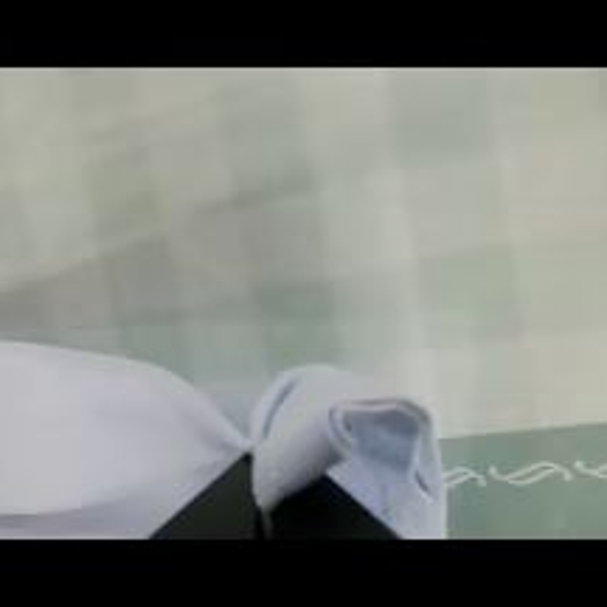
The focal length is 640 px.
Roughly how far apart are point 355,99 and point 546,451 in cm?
17.5

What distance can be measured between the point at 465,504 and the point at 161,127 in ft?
0.748

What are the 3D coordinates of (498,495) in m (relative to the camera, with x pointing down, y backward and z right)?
(0.087, -0.292, 0.088)

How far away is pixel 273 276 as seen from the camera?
0.309 metres

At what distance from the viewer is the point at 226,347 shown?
31.9 cm

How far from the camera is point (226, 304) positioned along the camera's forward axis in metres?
0.317

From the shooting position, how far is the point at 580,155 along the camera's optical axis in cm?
27.2

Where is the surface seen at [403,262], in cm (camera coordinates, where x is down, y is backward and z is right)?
(-1.8, -29.3, 4.5)

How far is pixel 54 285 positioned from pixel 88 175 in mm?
62

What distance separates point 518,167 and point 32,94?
9.28 inches

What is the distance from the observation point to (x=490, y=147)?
28.0 cm

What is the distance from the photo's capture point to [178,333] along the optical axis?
325 mm

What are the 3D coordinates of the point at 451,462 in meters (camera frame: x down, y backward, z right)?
(0.073, -0.296, 0.068)

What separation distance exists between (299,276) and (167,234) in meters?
0.071

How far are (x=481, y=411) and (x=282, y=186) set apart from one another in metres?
0.137

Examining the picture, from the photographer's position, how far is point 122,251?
327mm

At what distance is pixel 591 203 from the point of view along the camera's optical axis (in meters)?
0.273

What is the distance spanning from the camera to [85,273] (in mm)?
334
